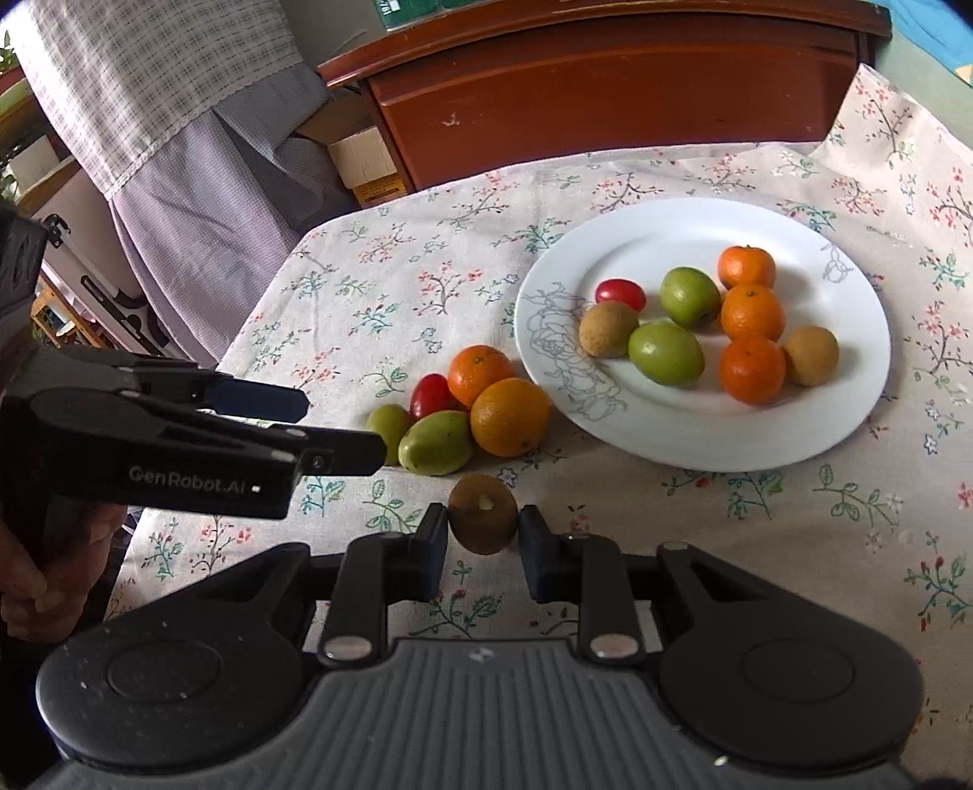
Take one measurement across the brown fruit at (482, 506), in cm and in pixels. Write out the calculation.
Real size ≈ 2.7 cm
Edge pixels: (478, 554), (485, 474)
Size in the image = √((485 - 478)² + (554 - 474)²) = 80 px
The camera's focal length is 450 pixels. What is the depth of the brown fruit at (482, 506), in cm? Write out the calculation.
Depth = focal length × real size / size in the image = 450 × 2.7 / 80 = 15.2 cm
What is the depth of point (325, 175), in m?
0.526
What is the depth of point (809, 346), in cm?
15.5
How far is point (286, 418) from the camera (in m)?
0.210
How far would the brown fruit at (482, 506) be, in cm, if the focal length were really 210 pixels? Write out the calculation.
Depth = focal length × real size / size in the image = 210 × 2.7 / 80 = 7.1 cm
